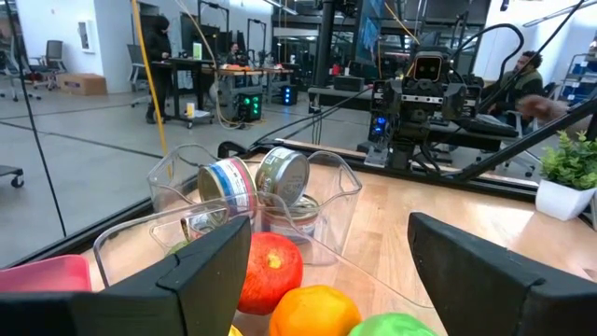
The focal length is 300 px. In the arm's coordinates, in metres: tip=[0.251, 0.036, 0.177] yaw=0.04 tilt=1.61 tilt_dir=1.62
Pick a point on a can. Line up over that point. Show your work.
Can: pixel (283, 172)
Where the gripper would land: below the picture
Gap right in the picture ≈ -0.028 m
Gap up in the picture ≈ 0.266 m
Picture right, in the arm's axes = (cos(yaw), sin(yaw)) = (cos(0.04), sin(0.04)) = (0.999, 0.040)
Picture up, in the arm's axes = (-sin(yaw), cos(yaw)) = (-0.040, 0.999)
Move = gap right * picture right + gap up * picture up = -0.028 * (0.999, 0.040) + 0.266 * (-0.040, 0.999) = (-0.039, 0.265) m
Target = tip + move = (0.251, 0.036) + (-0.039, 0.265) = (0.212, 0.301) m
Distance to move = sqrt((-0.039)^2 + 0.265^2) = 0.268 m
Lined up before the move (within 0.02 m)? 0.268 >= 0.02, so no
